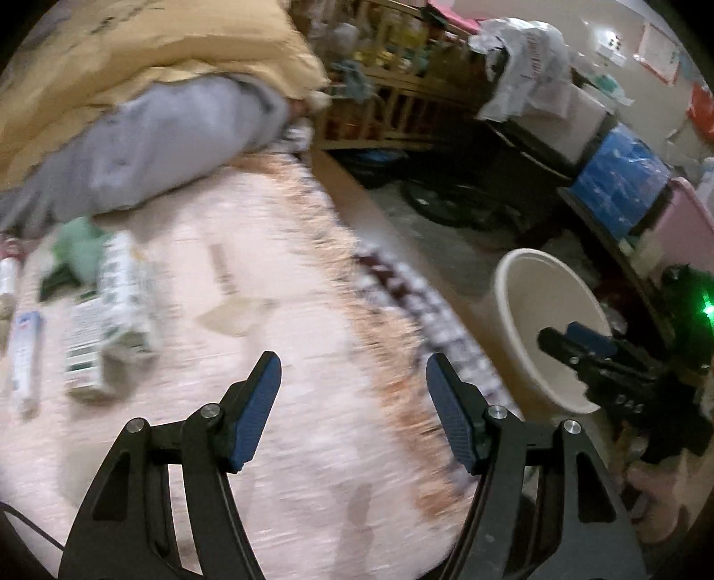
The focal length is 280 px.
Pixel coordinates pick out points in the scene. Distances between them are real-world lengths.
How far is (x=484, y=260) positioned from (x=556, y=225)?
349mm

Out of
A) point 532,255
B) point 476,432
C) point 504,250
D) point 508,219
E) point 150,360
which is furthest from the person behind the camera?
point 508,219

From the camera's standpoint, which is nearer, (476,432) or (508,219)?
(476,432)

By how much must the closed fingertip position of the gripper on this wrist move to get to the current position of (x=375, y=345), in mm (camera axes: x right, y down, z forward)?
(18, 7, 81)

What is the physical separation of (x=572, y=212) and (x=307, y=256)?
39.95 inches

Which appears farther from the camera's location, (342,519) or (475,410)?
(342,519)

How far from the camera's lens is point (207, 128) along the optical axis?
0.764 ft

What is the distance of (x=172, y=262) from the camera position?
233mm

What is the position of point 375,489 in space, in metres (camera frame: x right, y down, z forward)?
(0.014, 0.130, 0.147)

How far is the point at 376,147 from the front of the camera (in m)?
1.021

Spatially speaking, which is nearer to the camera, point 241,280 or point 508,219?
point 241,280

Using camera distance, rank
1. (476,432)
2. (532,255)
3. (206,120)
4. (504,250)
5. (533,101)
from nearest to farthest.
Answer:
(476,432), (206,120), (532,255), (533,101), (504,250)

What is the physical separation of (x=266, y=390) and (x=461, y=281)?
0.956 m

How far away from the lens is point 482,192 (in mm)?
1229

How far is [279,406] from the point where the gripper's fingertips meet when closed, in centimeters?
8.1

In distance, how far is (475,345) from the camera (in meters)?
0.228

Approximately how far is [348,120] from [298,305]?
904mm

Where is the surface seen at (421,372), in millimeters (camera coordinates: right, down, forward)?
(53, 63, 202)

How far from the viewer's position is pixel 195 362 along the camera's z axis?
7.42 inches

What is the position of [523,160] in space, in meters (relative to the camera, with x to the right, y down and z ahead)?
(0.715, -0.553, 0.899)

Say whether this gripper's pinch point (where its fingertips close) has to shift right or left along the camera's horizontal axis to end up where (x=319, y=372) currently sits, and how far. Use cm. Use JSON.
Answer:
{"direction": "left", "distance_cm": 2.4}

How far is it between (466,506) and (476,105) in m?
1.431

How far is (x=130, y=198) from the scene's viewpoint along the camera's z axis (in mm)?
213

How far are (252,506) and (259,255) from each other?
0.213m

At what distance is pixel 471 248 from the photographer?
1.077 metres

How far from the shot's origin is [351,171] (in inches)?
40.95

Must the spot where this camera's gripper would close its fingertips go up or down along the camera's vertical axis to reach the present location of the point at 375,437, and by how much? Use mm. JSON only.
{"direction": "down", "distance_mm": 64}
